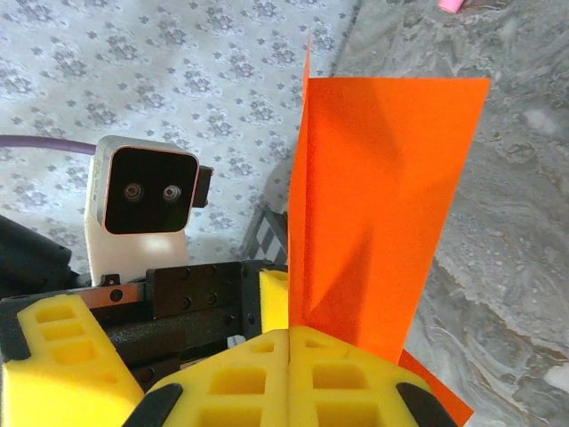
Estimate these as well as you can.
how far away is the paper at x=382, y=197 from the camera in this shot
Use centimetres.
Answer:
around 9.2 centimetres
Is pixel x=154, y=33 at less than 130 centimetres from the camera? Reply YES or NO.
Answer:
YES
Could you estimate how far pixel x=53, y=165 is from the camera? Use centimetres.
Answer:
around 56.8 centimetres
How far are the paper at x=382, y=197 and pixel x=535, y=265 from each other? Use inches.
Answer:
around 8.0 inches
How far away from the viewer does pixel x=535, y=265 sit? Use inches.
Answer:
around 9.1 inches
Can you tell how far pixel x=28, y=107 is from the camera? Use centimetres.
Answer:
around 55.2 centimetres
